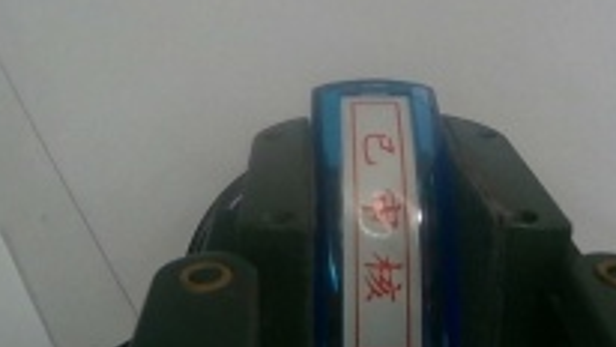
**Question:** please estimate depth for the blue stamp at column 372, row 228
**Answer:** The distance from the camera to the blue stamp at column 372, row 228 is 8.6 centimeters.

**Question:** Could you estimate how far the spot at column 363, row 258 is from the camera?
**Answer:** The range from the camera to the spot at column 363, row 258 is 8.5 centimeters.

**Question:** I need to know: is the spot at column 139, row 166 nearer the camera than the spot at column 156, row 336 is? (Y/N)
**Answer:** N

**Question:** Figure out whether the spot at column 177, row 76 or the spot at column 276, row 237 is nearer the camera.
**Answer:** Of the spot at column 276, row 237 and the spot at column 177, row 76, the camera is closer to the spot at column 276, row 237.

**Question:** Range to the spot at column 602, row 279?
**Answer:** The distance from the camera to the spot at column 602, row 279 is 7.1 centimeters.

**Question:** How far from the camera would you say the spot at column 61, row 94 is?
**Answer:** The distance from the camera to the spot at column 61, row 94 is 16.7 centimeters.

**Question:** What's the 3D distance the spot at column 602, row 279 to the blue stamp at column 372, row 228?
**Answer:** The real-world distance between the spot at column 602, row 279 and the blue stamp at column 372, row 228 is approximately 2.8 centimeters.

